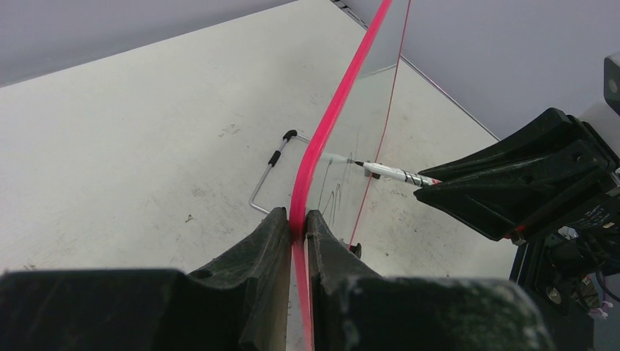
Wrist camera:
> Figure out whether the marker at 420,180 lies left or right of the hand.
Looks like right.
> how far in front of the tool tip is the marker at 420,180, along the approach
About 0.087 m.
